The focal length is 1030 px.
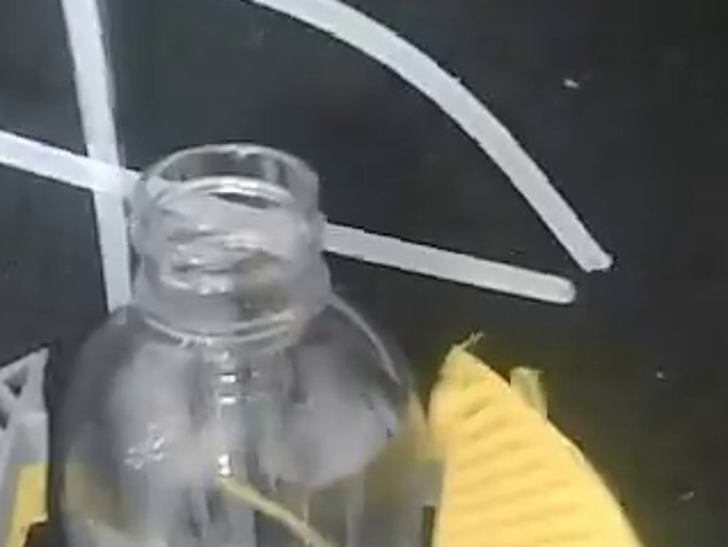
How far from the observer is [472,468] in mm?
132

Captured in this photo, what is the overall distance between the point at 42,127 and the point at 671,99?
90mm

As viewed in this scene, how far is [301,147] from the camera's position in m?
0.148

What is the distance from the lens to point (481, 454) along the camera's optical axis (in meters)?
0.134

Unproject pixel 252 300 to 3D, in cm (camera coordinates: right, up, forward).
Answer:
(-1.4, -0.4, 13.3)

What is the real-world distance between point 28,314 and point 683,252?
0.327 ft

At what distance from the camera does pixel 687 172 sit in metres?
0.161

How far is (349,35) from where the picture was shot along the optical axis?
5.64 inches

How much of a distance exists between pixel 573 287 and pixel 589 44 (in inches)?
1.44

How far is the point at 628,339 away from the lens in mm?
169

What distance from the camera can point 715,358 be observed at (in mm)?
173

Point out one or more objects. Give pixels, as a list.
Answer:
- open bottle (232, 506)

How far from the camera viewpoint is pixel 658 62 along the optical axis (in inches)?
6.09

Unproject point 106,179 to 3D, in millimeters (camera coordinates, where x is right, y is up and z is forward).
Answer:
(-37, 13, 145)

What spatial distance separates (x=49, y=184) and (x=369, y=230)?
0.048 meters
